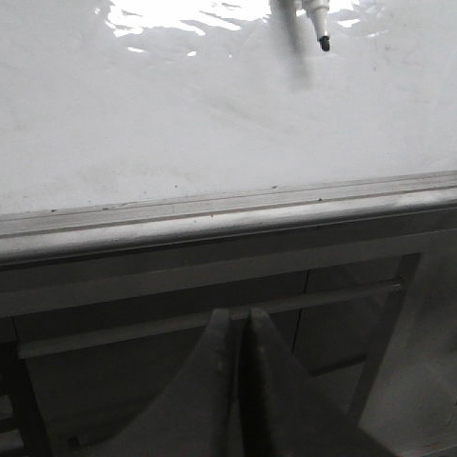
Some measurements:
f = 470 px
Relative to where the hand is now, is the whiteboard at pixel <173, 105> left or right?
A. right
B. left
B. left
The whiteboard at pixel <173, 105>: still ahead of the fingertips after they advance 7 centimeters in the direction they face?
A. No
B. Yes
B. Yes
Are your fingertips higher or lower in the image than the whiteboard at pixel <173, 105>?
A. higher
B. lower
B. lower
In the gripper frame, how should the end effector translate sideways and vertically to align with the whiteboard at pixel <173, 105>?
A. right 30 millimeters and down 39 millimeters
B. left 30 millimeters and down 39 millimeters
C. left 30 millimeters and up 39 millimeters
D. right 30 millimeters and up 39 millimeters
C. left 30 millimeters and up 39 millimeters
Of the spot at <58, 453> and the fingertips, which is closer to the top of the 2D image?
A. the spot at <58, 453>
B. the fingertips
B. the fingertips
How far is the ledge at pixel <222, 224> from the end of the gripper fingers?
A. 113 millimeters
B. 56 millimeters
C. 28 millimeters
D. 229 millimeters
A. 113 millimeters
